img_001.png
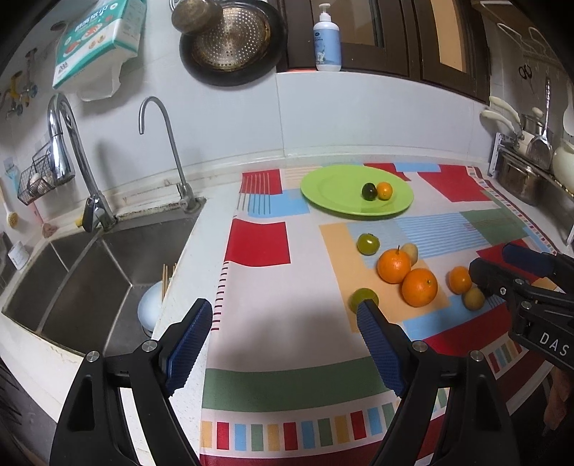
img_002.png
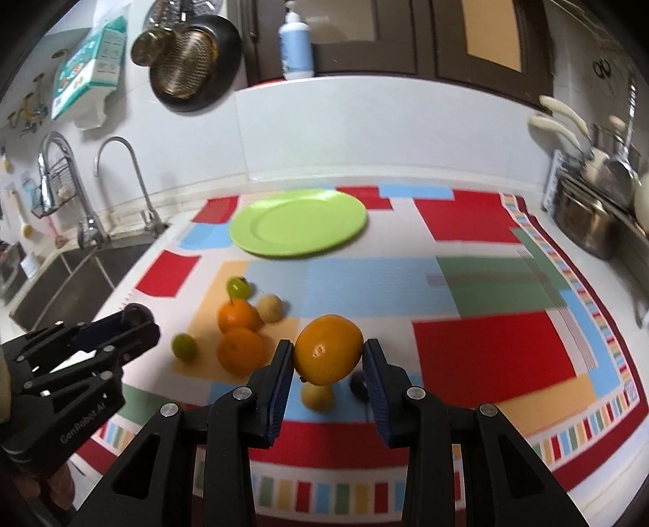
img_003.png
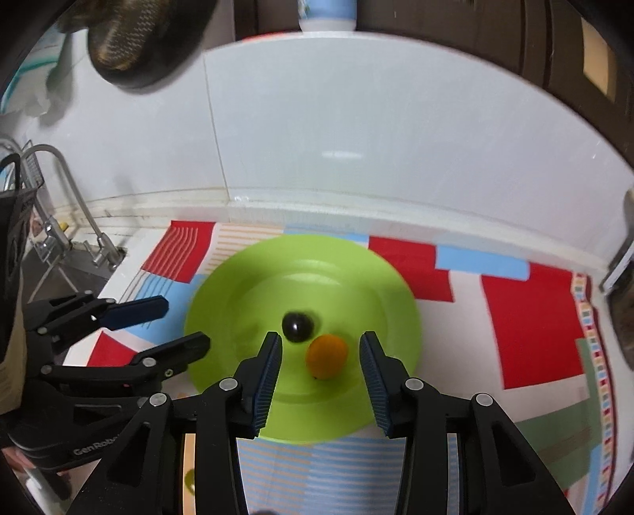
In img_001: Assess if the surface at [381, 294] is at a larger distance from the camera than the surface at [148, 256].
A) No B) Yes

A)

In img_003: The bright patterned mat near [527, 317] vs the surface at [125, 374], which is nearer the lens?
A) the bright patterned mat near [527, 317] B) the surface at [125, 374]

B)

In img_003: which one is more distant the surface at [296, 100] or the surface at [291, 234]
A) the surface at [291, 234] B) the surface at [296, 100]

A)

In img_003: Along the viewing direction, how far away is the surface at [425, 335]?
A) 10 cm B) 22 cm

B)

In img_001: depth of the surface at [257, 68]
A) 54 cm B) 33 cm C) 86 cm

B)

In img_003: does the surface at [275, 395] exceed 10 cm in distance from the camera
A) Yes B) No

A)

